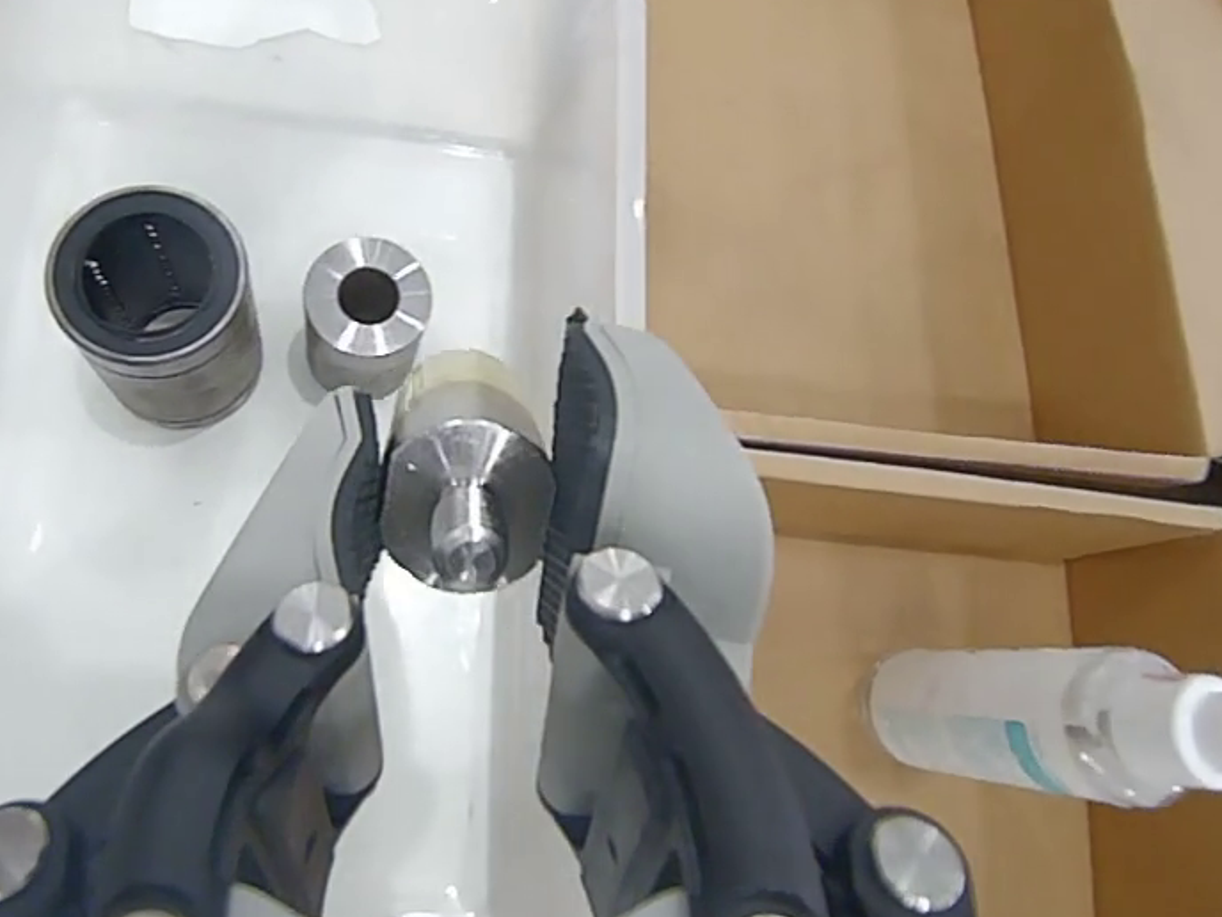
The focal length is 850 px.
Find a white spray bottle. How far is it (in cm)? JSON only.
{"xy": [1073, 725], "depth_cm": 21.2}
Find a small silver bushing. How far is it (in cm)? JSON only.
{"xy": [365, 315], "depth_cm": 26.7}
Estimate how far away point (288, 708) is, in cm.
8.0
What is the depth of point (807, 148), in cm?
35.8
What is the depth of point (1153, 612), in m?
0.290
